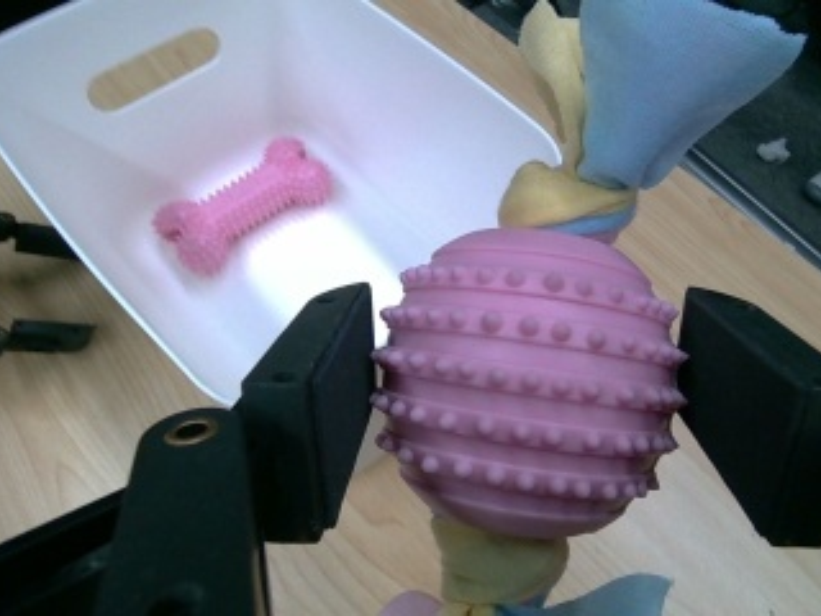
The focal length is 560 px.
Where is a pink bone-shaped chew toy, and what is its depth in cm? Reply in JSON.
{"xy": [245, 201], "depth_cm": 37.3}
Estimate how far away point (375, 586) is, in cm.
29.6
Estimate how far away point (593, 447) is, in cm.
7.2
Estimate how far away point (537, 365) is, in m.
0.074
